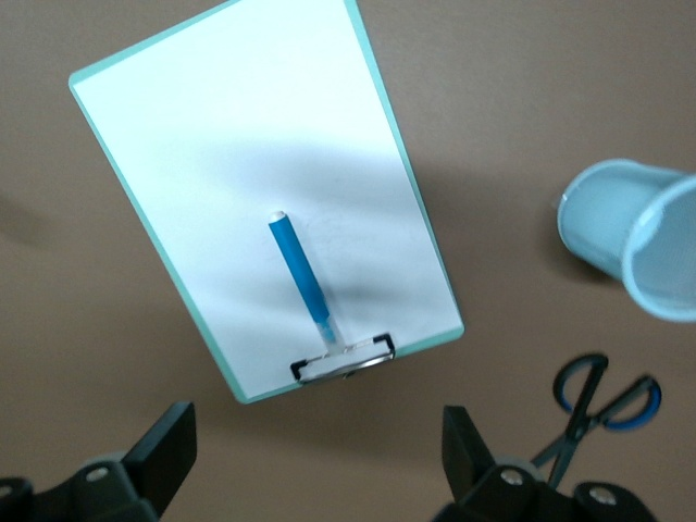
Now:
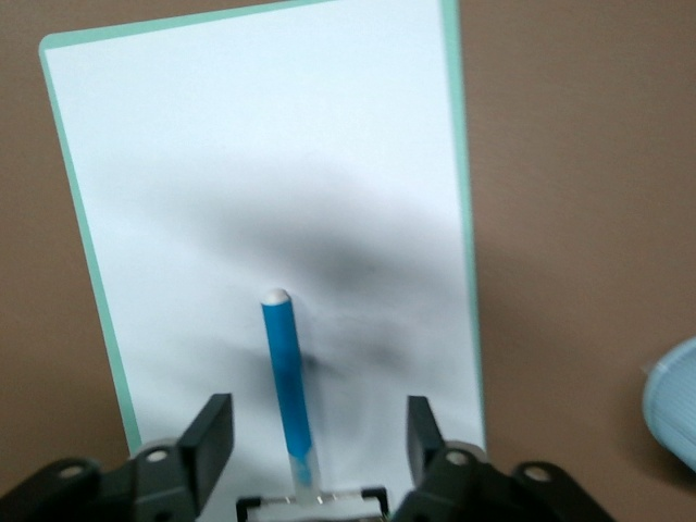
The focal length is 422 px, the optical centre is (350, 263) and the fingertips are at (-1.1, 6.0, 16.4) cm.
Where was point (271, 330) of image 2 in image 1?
[279, 240]
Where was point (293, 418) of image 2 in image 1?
[310, 296]
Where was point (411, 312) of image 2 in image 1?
[373, 205]
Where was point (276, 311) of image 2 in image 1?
[279, 226]
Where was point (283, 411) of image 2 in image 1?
[302, 293]
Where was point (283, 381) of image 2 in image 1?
[297, 273]
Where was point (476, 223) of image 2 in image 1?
[403, 131]
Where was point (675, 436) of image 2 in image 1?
[579, 245]
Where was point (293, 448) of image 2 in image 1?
[316, 317]
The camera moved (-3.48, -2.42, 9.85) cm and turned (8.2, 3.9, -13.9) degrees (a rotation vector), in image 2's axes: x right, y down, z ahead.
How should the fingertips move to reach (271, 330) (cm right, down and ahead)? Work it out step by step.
Same point in image 1: (279, 240)
Lens distortion: small
Corrected for the turn = (279, 240) rotated by (-8.2, -3.9, 13.9) degrees = (250, 280)
Disparity in y = 280 - 330 = -50 px
Pixels from centre = 280 - 263 = 17 px
Depth = (focal length × move down - pixels from centre × move ahead) / disparity = (422 × (-2.42) - 17 × 9.85) / (-50) = (-1021.24 - 167.45) / (-50) = -1188.69 / (-50) = 23.8 cm
Right of the camera = (x - centre x) × depth / focal length = (271 - 350) × 23.8 / 422 = -4.5 cm
Down from the camera = (y - centre y) × depth / focal length = (330 - 263) × 23.8 / 422 = 3.8 cm
Offset = (right, down, depth) - fingertips = (-4.5, 3.8, 23.8) - (-1.1, 6.0, 16.4) = (-3.4, -2.2, 7.4) cm
Between the fingers? no
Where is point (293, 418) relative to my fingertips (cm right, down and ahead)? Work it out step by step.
Same point in image 1: (310, 296)
Lens distortion: small
Corrected for the turn = (310, 296) rotated by (-8.2, -3.9, 13.9) degrees = (265, 343)
Disparity in y = 343 - 418 = -75 px
Pixels from centre = 343 - 263 = 80 px
Depth = (focal length × move down - pixels from centre × move ahead) / disparity = (422 × (-2.42) - 80 × 9.85) / (-75) = (-1021.24 - 788) / (-75) = -1809.24 / (-75) = 24.1 cm
Right of the camera = (x - centre x) × depth / focal length = (293 - 350) × 24.1 / 422 = -3.3 cm
Down from the camera = (y - centre y) × depth / focal length = (418 - 263) × 24.1 / 422 = 8.9 cm
Offset = (right, down, depth) - fingertips = (-3.3, 8.9, 24.1) - (-1.1, 6.0, 16.4) = (-2.2, 2.9, 7.7) cm
Between the fingers? no
